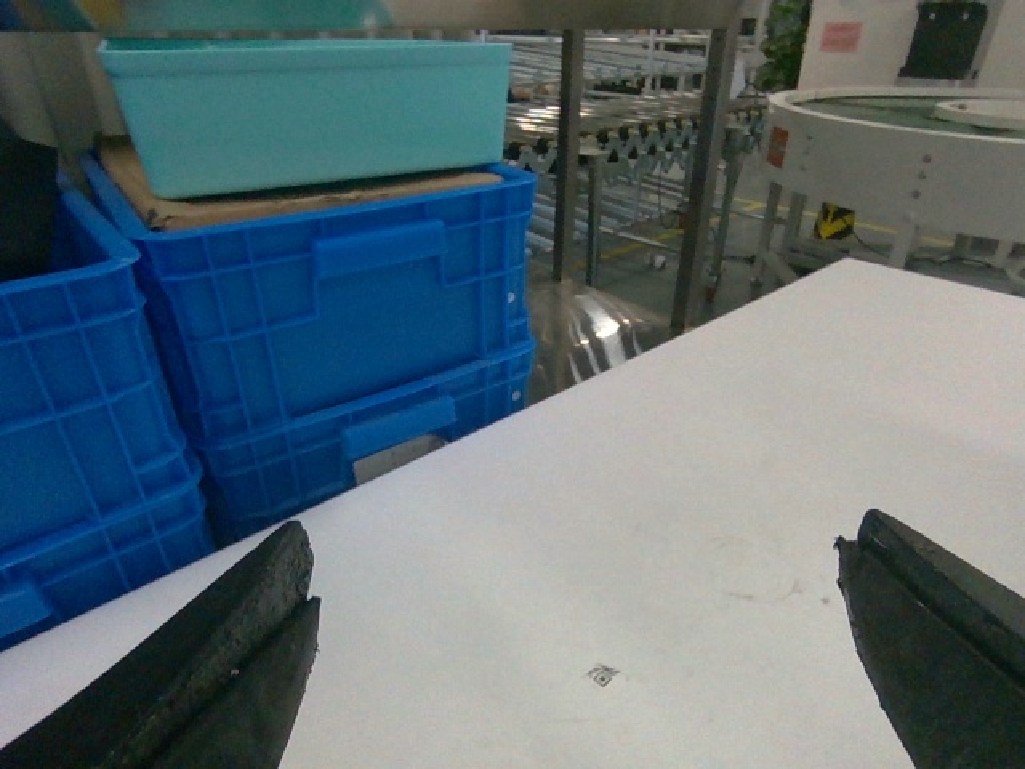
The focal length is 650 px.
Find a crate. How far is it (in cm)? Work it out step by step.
Location: (226, 116)
Endpoints: (125, 119), (503, 119)
Size in the image = 503 - 125 = 378 px
Real size: about 29.8 cm
Distance from the camera = focal length * real size / size in the image = 650 * 29.8 / 378 = 51.2 cm
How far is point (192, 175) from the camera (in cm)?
47.9
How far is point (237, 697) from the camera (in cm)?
7.8
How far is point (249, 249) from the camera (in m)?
0.434
